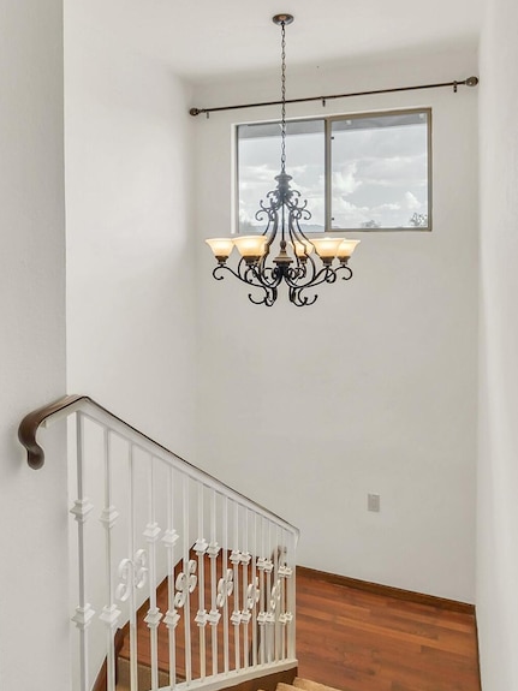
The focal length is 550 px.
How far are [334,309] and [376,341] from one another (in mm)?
376

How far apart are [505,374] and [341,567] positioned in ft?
9.01

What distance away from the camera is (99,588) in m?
3.10

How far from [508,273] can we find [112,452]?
233 centimetres

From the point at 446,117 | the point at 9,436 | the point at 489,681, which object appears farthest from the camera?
the point at 446,117

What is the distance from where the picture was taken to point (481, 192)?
3276mm

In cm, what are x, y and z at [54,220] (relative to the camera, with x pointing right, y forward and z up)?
(-51, 134, 31)

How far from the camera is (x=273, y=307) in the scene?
166 inches

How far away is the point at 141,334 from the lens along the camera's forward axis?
362 cm

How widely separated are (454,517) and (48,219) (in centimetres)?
354

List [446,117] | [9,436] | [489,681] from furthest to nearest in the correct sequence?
1. [446,117]
2. [489,681]
3. [9,436]

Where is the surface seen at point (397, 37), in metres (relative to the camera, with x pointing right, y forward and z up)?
(0.85, 3.24, 1.90)

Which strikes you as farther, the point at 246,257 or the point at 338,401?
the point at 338,401

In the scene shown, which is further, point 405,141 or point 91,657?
point 405,141

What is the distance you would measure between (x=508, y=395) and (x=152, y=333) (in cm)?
244

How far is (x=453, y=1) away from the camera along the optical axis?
9.03ft

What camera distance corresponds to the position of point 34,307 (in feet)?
4.20

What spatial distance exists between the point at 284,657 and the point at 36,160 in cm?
296

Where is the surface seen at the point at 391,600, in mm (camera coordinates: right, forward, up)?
(924, 4155, -1763)

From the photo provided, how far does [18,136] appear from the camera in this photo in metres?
1.18

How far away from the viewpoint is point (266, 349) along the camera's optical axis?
4.27 m

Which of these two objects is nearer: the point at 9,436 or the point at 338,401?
the point at 9,436

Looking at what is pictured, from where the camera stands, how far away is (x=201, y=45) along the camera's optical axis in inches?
131
